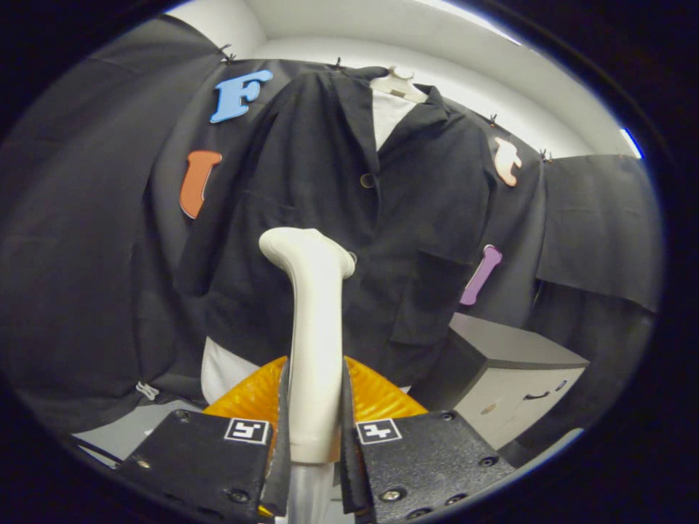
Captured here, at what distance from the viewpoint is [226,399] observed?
2.98 inches

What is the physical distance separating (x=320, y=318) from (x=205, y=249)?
253 millimetres

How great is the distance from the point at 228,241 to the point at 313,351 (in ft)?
0.761

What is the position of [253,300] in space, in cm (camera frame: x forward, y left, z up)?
(28.0, 12.1, -5.5)

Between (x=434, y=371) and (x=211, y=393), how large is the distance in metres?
0.368

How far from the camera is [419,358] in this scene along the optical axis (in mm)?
320

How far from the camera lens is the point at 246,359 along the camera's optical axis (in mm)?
273

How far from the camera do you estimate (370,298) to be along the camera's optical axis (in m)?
0.308

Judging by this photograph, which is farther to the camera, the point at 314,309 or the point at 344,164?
the point at 344,164

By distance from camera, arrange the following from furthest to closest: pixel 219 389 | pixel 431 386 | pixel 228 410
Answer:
1. pixel 431 386
2. pixel 219 389
3. pixel 228 410

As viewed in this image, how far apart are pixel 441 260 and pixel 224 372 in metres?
0.360

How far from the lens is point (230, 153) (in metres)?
0.302

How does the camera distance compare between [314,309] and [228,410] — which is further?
[314,309]

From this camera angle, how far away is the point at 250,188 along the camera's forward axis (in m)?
0.282

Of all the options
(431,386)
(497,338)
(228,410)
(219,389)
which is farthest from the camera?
(497,338)

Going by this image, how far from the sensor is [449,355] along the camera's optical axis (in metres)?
0.336

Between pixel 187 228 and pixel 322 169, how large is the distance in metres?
0.729

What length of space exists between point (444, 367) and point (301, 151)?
1.417 feet

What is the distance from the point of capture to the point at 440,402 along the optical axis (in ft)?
0.960

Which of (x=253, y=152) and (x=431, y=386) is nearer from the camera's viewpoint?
(x=253, y=152)

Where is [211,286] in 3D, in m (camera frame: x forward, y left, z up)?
(0.288, 0.189, -0.038)

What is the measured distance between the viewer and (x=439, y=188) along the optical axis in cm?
32.8

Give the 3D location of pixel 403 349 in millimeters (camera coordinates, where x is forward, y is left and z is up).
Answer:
(313, -81, -141)
